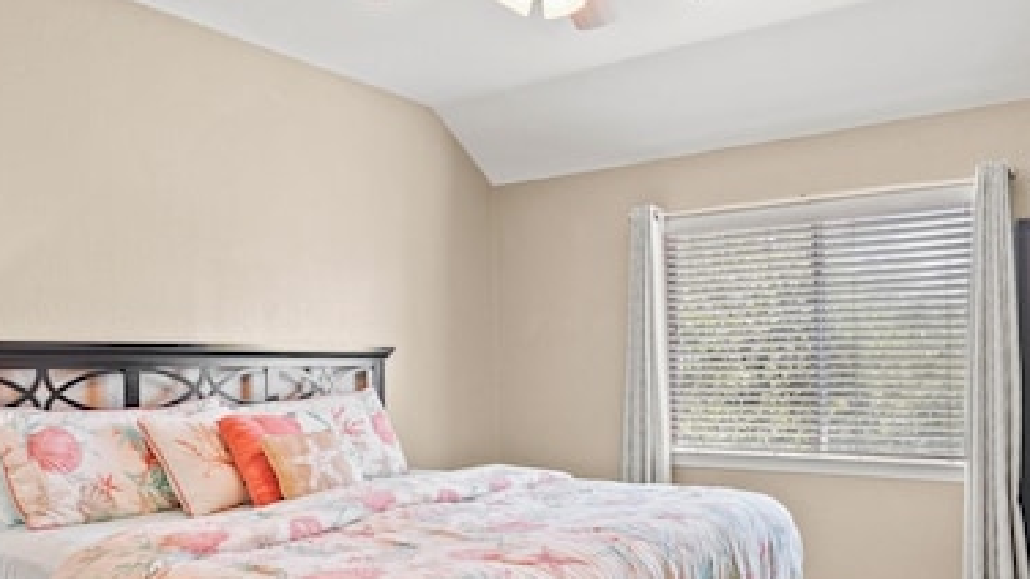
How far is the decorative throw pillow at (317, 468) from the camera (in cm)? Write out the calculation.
Endpoints: (272, 469), (348, 449)
Physical size ≈ 28.3 cm
Size in pixels = √((348 − 272)² + (469 − 449)²) = 79 px
Focal length ≈ 880 px
Distance = focal length × physical size / size in pixels = 880 × 28.3 / 79 = 315.2 cm
